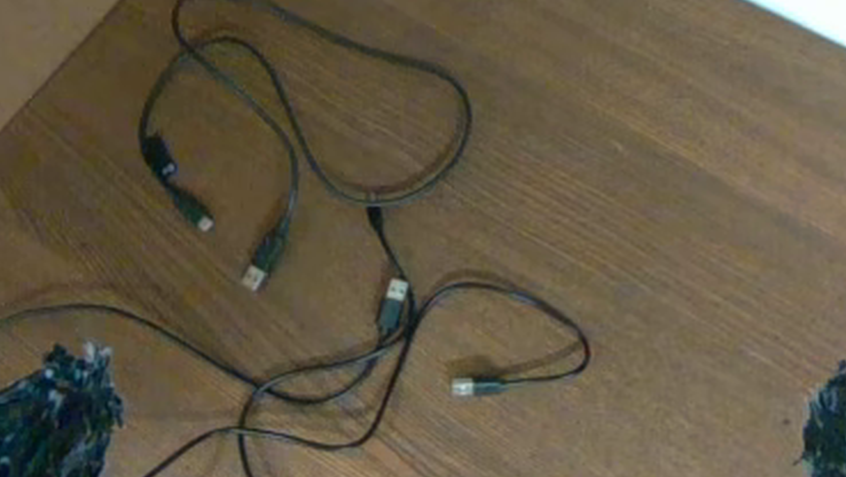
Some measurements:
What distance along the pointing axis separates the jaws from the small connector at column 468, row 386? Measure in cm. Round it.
The forward distance from the fingertips along the tool axis to the small connector at column 468, row 386 is 27 cm.
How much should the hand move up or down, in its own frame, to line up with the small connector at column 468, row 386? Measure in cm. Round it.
In the tool frame, the vertical correction needed to align with the small connector at column 468, row 386 is 26 cm down.
